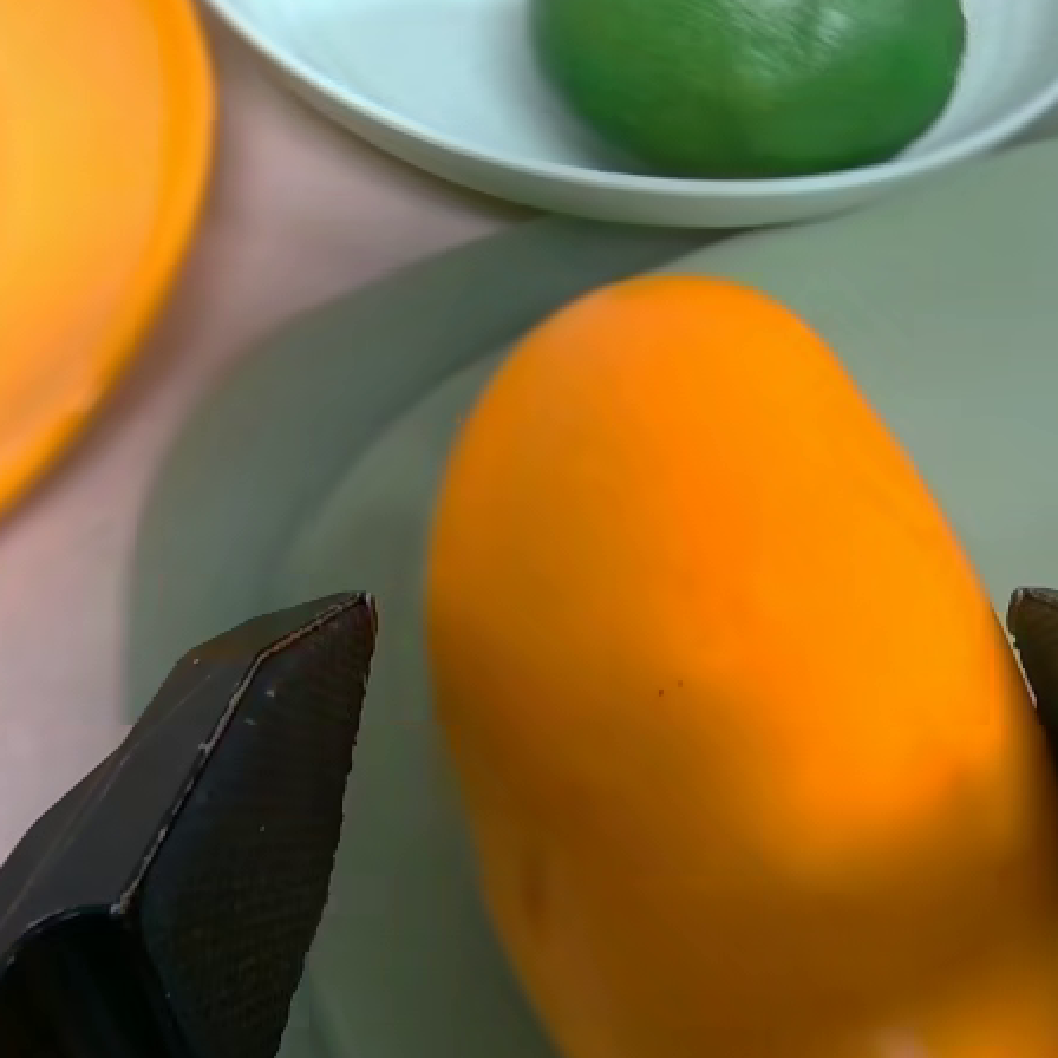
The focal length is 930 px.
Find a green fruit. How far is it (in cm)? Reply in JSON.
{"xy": [714, 74], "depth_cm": 14.1}
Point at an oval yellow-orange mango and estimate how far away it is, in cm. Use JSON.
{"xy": [761, 785], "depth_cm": 7.4}
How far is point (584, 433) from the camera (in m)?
0.091
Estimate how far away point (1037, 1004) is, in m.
0.077
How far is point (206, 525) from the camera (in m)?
0.142
